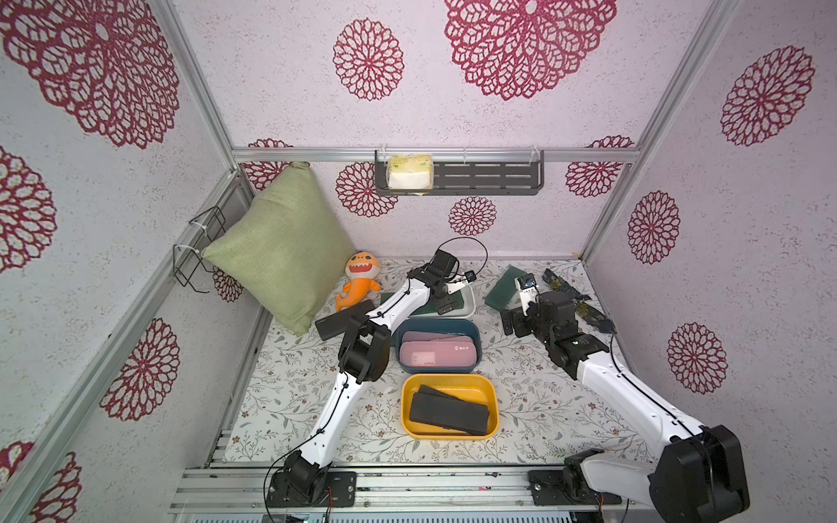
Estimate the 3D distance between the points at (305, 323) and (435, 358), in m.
0.43
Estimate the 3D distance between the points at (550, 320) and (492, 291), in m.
0.46
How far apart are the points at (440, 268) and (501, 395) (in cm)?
39.5
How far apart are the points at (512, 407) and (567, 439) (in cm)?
15.1
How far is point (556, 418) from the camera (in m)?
0.86
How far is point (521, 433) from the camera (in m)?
0.84
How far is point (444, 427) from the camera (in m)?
0.81
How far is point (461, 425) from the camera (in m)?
0.82
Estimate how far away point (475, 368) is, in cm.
94.6
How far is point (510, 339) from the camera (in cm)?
101.9
